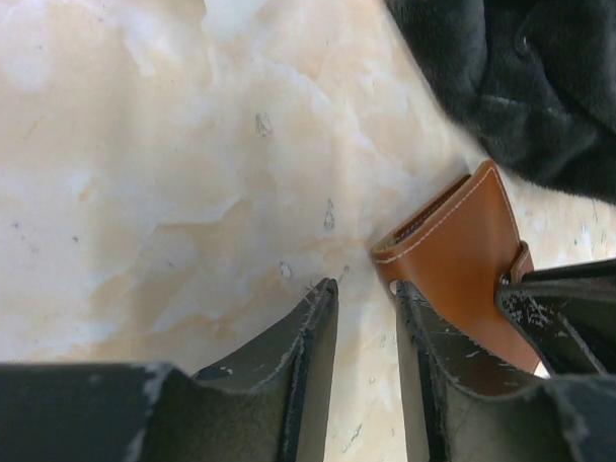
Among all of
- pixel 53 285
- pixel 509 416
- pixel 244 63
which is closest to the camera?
pixel 509 416

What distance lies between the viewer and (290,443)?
0.067 meters

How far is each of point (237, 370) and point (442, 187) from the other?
0.141 meters

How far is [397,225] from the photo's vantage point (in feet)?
0.572

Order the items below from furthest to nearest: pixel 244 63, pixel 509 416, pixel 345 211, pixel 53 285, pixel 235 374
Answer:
pixel 345 211 → pixel 244 63 → pixel 53 285 → pixel 235 374 → pixel 509 416

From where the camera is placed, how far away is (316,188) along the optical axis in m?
0.152

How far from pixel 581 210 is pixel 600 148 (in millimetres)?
89

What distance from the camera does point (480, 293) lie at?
18.0 centimetres

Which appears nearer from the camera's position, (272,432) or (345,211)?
(272,432)

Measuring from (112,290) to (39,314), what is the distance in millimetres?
16

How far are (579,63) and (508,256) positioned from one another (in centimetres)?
8.5

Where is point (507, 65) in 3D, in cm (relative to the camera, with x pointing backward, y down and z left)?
(-17.3, -6.9, -8.3)

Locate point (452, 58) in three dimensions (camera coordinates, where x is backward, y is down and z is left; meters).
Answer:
(-0.175, -0.072, -0.060)

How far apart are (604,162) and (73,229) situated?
215 millimetres

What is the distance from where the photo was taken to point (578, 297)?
0.142m

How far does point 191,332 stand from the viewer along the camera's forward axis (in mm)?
129

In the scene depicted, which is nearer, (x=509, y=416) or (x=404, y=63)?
(x=509, y=416)

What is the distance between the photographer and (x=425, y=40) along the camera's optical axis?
174 mm

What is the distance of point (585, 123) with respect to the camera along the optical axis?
185 mm

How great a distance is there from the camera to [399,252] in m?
0.153

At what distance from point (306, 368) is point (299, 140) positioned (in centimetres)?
8.8

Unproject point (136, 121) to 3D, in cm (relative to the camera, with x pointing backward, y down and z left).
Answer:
(-12.1, -2.9, 4.5)

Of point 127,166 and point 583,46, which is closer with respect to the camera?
point 127,166
